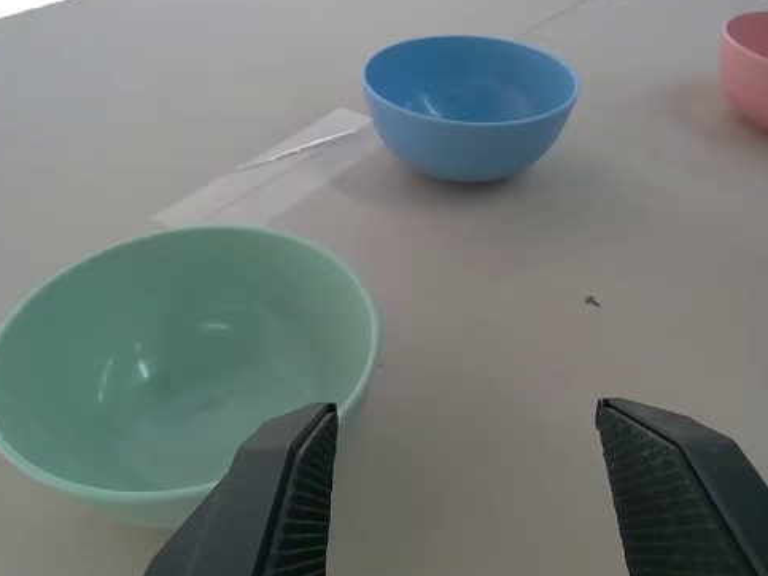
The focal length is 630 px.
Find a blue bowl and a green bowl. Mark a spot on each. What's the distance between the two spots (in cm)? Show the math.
Blue bowl: at (469, 108), depth ≈ 44.1 cm
Green bowl: at (134, 371), depth ≈ 26.7 cm
Gap across the image ≈ 24.4 cm
Depth gap = 44.1 - 26.7 = 17.4 cm
Total distance = √(gap across the image² + depth gap²) = √(24.4² + 17.4²) = 30.0 cm
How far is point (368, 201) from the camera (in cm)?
39.1
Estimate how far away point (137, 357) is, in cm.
27.0
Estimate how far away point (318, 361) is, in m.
0.27
